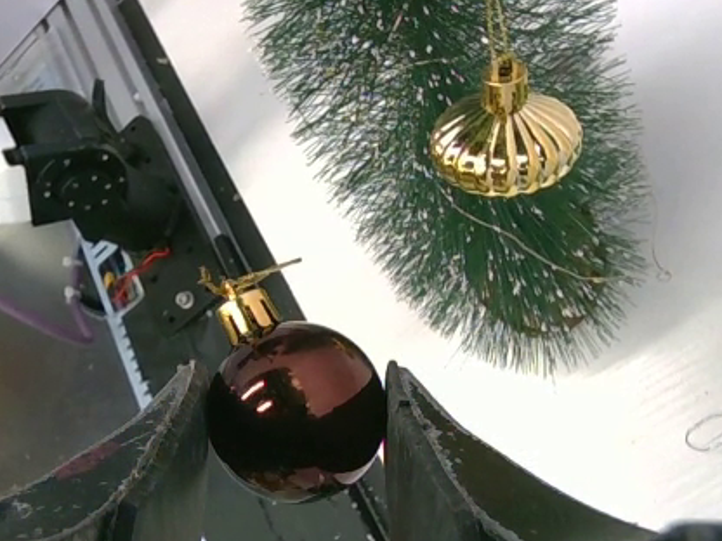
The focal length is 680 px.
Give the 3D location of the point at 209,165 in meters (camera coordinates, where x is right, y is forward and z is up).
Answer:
(-0.125, 0.553, 0.086)

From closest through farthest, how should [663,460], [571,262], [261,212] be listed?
[571,262], [663,460], [261,212]

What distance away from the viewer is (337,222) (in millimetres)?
484

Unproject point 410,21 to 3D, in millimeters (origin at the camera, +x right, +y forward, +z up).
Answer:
(13, 180, 65)

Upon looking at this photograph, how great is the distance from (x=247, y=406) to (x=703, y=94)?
0.365 m

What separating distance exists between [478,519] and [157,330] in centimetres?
48.9

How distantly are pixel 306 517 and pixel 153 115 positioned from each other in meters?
0.362

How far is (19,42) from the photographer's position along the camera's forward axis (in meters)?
0.712

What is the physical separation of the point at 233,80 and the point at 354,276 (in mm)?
211

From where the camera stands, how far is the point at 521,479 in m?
0.088

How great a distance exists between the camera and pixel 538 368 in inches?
15.74

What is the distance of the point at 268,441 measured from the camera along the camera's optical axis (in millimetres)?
124

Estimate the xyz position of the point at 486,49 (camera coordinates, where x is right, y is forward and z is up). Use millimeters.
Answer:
(32, 178, 57)

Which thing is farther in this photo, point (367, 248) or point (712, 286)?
point (367, 248)

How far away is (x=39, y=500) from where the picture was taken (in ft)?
0.245

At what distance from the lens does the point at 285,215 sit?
506mm

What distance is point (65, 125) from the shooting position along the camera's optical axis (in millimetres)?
440

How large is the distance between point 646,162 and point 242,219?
286 mm

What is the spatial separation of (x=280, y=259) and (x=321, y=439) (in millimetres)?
381

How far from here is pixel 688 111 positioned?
395 mm

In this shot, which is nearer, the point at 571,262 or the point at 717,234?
the point at 571,262

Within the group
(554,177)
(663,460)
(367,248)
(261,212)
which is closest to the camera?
(554,177)

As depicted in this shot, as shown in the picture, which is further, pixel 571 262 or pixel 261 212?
pixel 261 212
